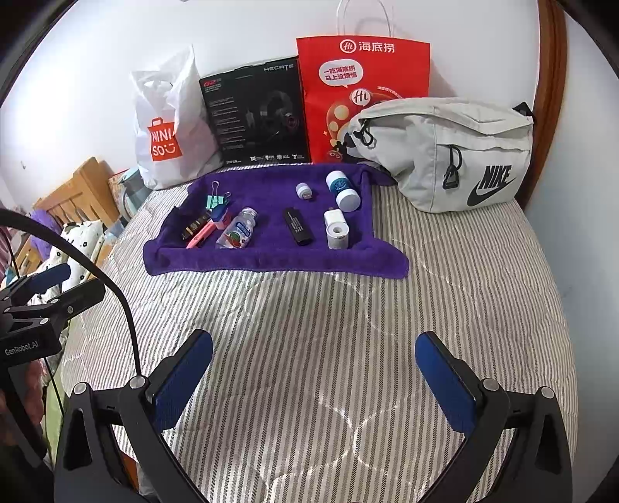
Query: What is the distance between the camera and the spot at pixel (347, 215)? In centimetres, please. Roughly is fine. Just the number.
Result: 37
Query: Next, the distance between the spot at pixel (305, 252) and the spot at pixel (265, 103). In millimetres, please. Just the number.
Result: 325
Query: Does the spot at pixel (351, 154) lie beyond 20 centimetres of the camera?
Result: Yes.
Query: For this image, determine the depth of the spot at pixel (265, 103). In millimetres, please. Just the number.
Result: 382
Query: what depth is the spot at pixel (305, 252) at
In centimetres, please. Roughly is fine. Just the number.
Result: 29
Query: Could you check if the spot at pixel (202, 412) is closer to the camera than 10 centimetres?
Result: No.
